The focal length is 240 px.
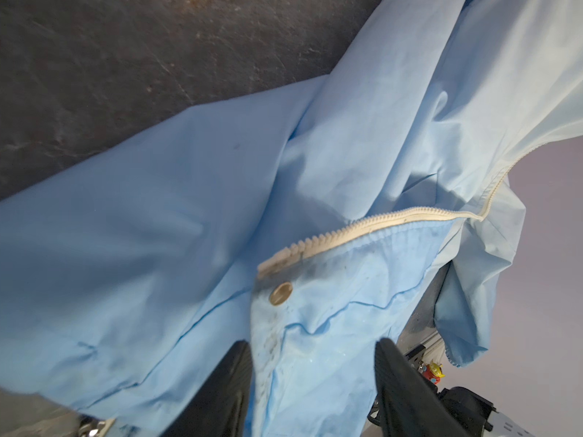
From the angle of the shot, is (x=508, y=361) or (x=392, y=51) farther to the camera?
(x=508, y=361)

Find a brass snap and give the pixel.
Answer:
(280, 294)

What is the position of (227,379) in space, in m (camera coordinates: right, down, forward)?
(-0.017, 0.040, 0.067)

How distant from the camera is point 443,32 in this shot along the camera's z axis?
0.432 feet

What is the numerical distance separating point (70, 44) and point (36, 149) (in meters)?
0.04

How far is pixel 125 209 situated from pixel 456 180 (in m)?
0.23

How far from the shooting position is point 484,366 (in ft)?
2.00

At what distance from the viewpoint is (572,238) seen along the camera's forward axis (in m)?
0.47

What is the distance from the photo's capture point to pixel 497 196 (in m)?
0.34

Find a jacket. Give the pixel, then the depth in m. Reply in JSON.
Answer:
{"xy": [143, 227], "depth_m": 0.113}

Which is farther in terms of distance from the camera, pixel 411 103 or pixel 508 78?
pixel 508 78

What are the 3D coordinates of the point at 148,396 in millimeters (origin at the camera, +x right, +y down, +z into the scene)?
(-75, 88, 137)

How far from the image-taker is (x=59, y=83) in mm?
101

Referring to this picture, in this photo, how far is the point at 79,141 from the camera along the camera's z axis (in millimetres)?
109

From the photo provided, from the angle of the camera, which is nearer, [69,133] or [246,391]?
[246,391]

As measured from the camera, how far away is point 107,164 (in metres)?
0.11

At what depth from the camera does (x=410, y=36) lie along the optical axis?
0.428ft

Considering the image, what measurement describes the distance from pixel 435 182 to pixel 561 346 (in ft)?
2.07
